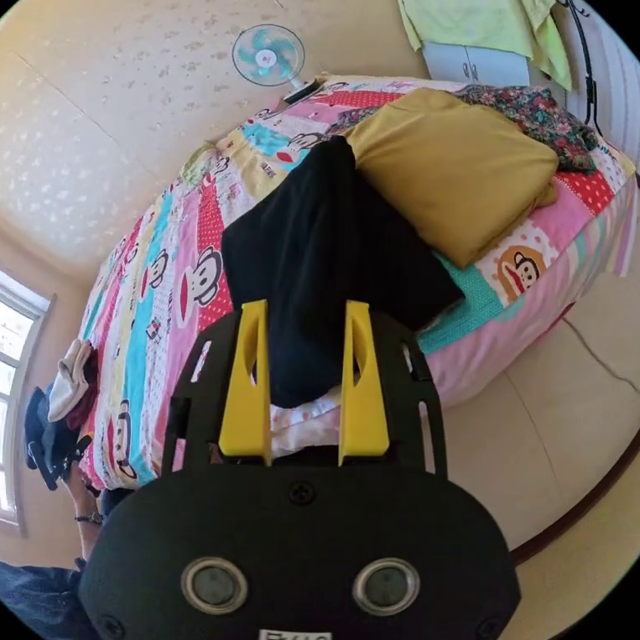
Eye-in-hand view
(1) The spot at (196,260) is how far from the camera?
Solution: 24 in.
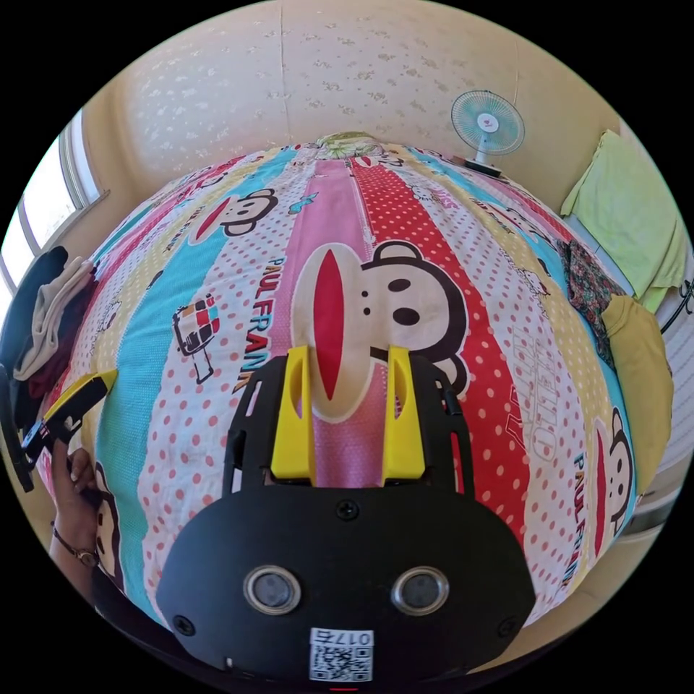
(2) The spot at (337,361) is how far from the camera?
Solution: 7 in.
